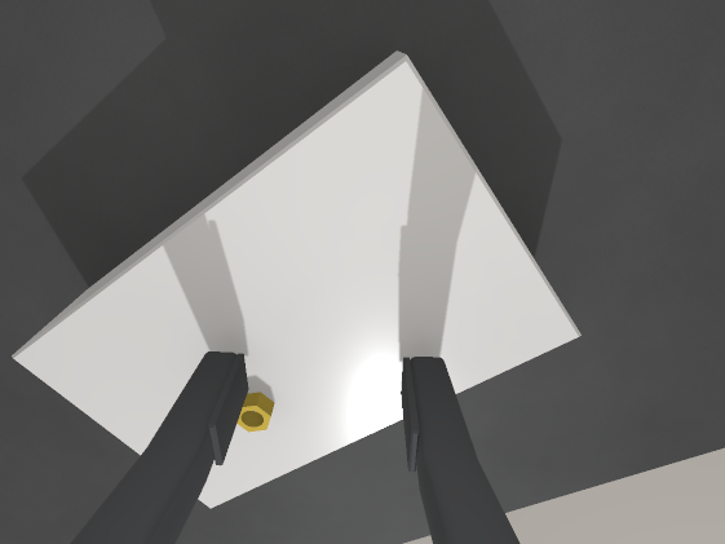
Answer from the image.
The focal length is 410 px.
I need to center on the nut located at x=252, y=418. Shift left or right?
left
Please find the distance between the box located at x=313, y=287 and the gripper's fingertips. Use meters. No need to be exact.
about 0.02 meters
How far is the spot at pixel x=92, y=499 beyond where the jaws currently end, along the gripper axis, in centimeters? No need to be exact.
about 4 centimeters
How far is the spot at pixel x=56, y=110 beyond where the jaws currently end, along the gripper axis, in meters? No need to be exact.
about 0.04 meters
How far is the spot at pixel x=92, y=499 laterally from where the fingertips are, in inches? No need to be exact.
5 inches to the left
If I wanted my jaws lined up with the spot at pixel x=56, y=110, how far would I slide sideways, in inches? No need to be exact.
3 inches to the left
